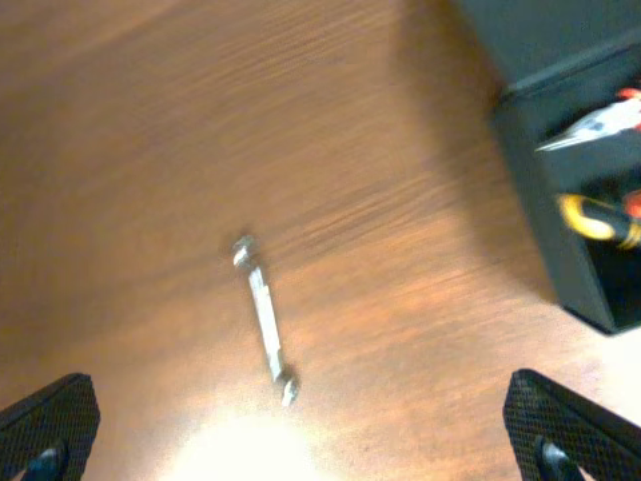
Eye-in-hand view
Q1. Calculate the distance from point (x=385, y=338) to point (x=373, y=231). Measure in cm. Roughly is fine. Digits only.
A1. 10

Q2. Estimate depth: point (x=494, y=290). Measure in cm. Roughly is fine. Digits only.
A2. 39

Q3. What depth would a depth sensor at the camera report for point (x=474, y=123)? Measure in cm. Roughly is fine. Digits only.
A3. 38

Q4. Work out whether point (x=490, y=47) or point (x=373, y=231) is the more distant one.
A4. point (x=373, y=231)

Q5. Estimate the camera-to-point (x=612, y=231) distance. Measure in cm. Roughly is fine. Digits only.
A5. 36

